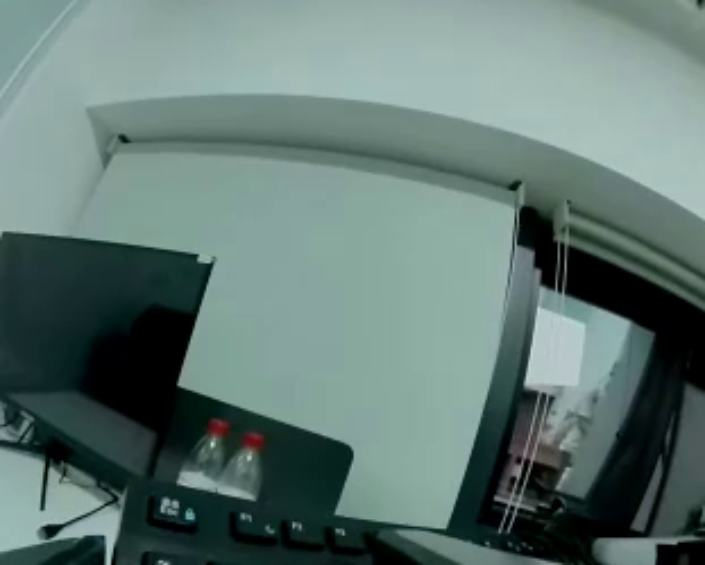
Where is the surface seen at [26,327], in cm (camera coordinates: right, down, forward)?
(-59.5, 5.1, 44.5)

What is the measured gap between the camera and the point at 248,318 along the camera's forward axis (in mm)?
777

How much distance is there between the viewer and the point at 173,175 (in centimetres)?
94.6

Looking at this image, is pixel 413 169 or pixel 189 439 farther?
pixel 413 169

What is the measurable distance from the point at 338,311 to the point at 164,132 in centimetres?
81.7

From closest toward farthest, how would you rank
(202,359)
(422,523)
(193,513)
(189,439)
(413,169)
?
(193,513), (189,439), (422,523), (202,359), (413,169)

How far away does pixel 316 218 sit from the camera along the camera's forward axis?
88.7 cm

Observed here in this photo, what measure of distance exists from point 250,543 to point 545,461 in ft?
3.294

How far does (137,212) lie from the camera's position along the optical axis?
896 millimetres

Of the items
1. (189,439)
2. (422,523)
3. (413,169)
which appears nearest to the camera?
(189,439)

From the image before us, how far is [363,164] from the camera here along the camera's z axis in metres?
0.960

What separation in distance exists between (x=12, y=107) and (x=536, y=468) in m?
1.704

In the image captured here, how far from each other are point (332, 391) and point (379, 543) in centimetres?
66.3

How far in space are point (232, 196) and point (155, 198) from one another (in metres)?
0.246

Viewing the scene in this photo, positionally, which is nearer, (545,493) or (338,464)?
(338,464)

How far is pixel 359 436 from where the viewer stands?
2.261 feet

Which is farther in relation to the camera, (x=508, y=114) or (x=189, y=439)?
(x=508, y=114)

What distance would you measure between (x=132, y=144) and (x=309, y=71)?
62.9cm

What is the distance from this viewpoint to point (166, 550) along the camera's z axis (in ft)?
0.223

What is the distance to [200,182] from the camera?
36.73 inches

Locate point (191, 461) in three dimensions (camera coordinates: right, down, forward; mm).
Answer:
(-226, 259, 411)

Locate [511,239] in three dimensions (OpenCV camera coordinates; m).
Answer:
(0.396, -0.115, 0.895)

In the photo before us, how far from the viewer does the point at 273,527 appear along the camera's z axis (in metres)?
0.089
